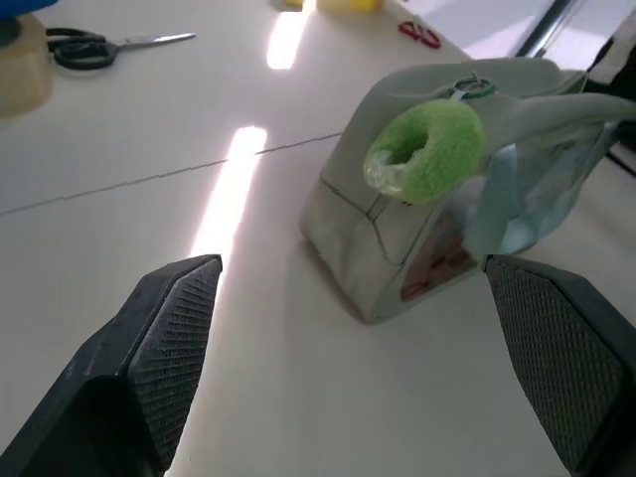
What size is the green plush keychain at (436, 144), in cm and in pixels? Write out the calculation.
True span ≈ 5.8 cm
Endpoints: (374, 186), (478, 117)
Span in the image = √((478 - 374)² + (186 - 117)²) = 125 px
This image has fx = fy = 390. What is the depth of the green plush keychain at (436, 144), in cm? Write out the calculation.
Depth = focal length · true span / span in the image = 390 · 5.8 / 125 = 18.1 cm
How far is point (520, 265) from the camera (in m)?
0.089
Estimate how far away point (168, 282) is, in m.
0.075
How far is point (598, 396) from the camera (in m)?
0.062
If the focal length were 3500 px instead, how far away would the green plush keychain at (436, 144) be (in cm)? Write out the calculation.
Depth = focal length · true span / span in the image = 3500 · 5.8 / 125 = 162.4 cm
